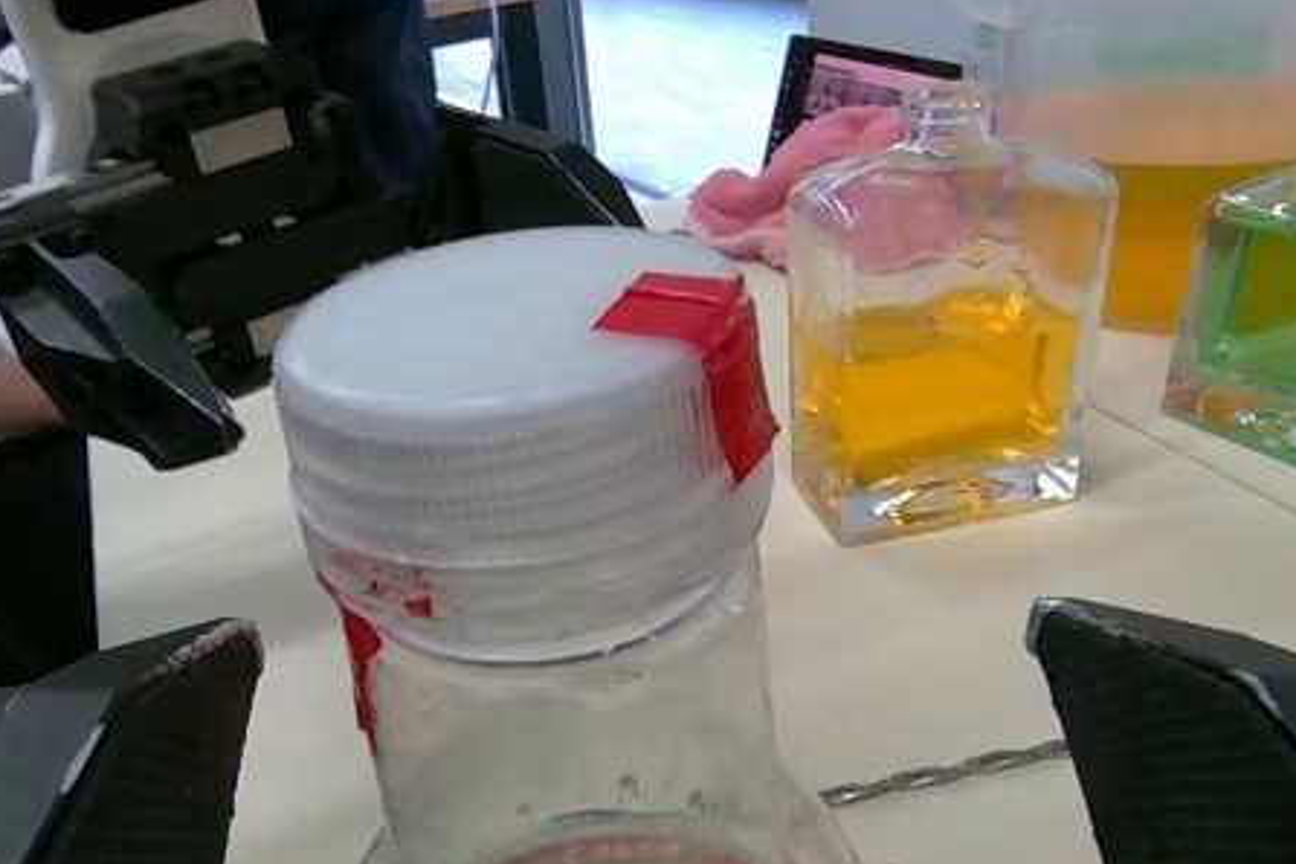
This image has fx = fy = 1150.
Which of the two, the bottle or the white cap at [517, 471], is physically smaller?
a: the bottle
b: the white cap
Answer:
b: the white cap
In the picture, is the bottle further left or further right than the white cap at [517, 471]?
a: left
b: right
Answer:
b: right
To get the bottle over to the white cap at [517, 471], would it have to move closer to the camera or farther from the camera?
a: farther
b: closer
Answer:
b: closer
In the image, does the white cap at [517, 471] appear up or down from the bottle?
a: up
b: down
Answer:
b: down
